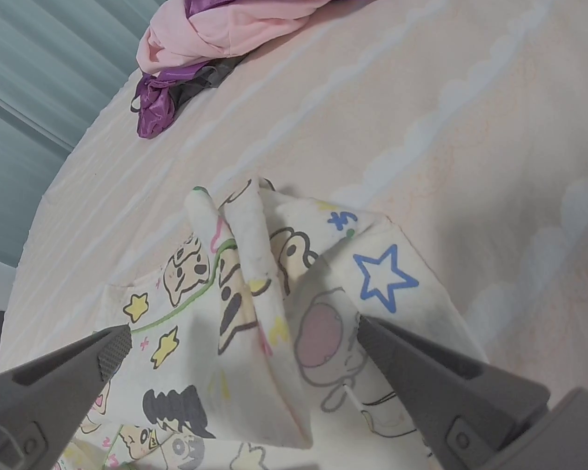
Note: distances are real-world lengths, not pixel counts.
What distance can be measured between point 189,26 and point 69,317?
0.366 meters

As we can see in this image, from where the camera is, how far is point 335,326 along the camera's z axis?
0.099m

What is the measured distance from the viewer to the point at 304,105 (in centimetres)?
15.6

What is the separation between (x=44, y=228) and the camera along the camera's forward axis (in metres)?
0.496

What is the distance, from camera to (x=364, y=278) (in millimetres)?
101

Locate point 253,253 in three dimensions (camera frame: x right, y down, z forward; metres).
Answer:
(-0.015, 0.007, 0.090)

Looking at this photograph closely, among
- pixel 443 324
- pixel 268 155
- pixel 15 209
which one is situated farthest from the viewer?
pixel 15 209

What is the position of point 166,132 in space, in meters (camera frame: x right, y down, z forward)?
(-0.155, -0.129, 0.255)

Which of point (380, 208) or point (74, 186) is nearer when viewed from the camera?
point (380, 208)

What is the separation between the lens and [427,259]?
93 mm

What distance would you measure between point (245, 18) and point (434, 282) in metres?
0.260

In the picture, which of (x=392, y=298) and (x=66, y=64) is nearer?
(x=392, y=298)

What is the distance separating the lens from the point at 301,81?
0.168 meters

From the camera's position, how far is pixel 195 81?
239 mm

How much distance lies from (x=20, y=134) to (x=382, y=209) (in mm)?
1880

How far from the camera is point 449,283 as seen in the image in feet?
0.283

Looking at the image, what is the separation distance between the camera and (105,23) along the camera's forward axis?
69.8 cm

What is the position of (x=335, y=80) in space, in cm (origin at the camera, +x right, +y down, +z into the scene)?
(3.4, -10.7, 15.2)

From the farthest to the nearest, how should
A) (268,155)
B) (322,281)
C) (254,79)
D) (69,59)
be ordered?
(69,59) > (254,79) > (268,155) > (322,281)

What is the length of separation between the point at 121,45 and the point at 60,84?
0.428 m

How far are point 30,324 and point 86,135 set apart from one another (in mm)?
857

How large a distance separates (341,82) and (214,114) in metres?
0.128

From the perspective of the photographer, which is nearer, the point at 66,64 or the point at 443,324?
the point at 443,324
